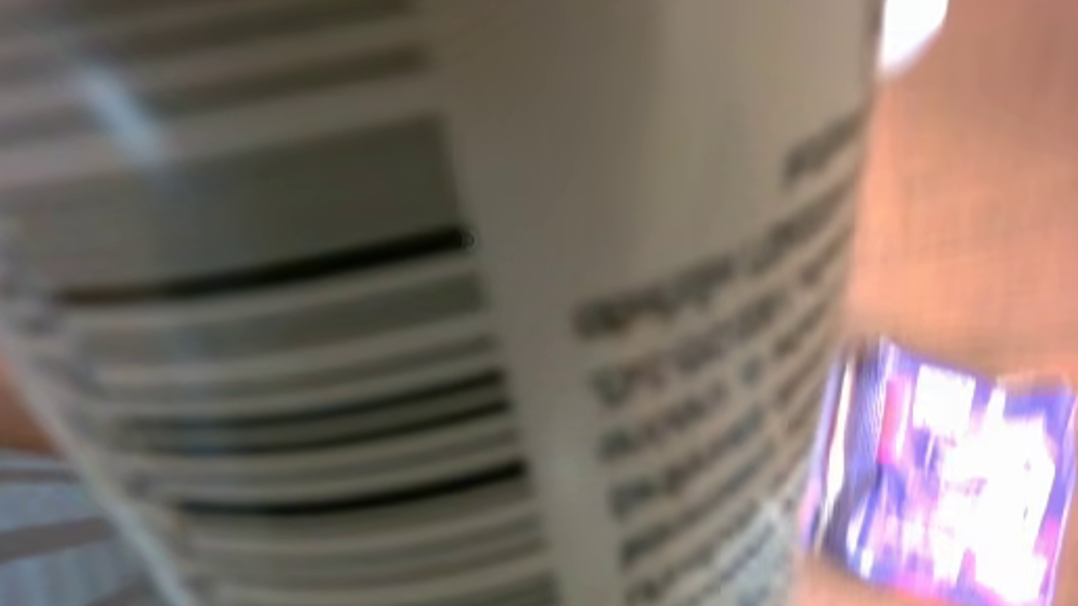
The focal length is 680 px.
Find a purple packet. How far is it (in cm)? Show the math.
Pixel: (943, 481)
Edges: (917, 594), (967, 372)
Size in pixels = √((967 − 917)² + (594 − 372)²) = 228 px
Real size ≈ 12.7 cm
Distance from the camera = focal length × real size ÷ size in pixels = 680 × 12.7 ÷ 228 = 37.9 cm
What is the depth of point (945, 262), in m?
0.451
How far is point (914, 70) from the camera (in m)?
0.467
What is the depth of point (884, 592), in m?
0.419
